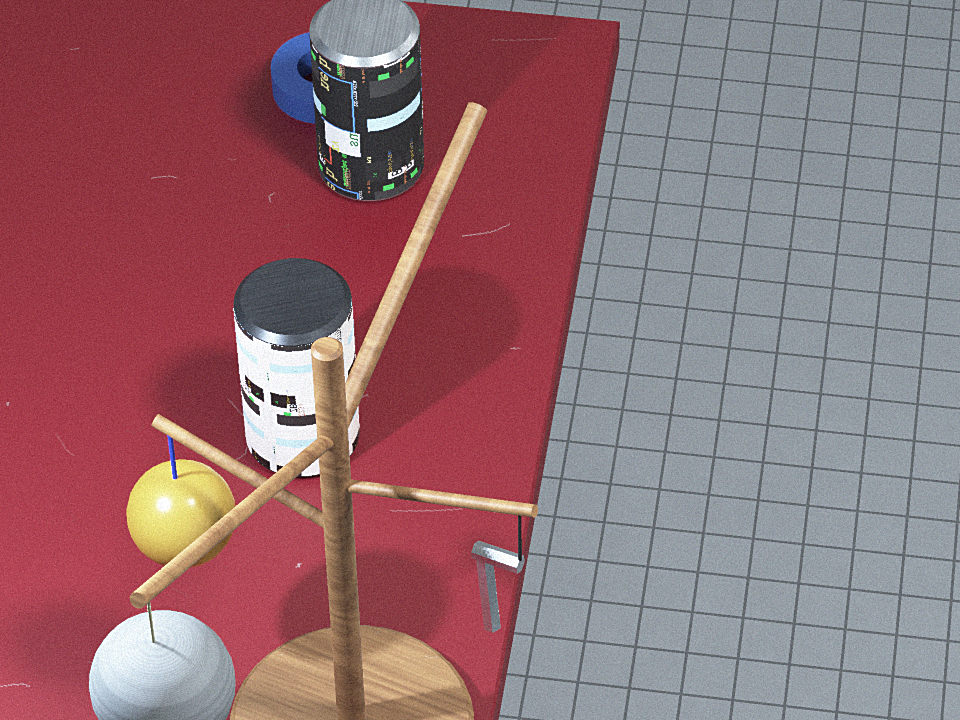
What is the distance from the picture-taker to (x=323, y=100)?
2122 mm

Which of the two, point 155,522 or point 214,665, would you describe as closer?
point 214,665

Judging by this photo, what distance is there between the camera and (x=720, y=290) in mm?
3011

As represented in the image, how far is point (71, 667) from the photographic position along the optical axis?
1.941 m

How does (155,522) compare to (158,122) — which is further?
(158,122)

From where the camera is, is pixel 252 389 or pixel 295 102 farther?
pixel 295 102

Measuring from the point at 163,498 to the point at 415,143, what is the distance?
0.425 metres

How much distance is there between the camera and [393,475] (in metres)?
2.029

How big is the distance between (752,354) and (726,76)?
1.102 ft

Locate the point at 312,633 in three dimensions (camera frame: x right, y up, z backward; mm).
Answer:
(-92, -150, -1937)

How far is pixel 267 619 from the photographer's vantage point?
196.2 cm

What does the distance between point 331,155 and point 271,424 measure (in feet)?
0.747

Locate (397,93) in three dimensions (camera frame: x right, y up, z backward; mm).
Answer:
(-49, 160, -2109)

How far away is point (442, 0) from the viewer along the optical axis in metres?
3.256

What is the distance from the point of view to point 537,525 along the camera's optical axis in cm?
284.3

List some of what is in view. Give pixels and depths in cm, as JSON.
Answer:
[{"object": "ball", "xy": [162, 671], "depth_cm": 157.8}]

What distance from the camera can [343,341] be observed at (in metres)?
1.960

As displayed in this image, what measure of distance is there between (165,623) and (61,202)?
2.078 ft
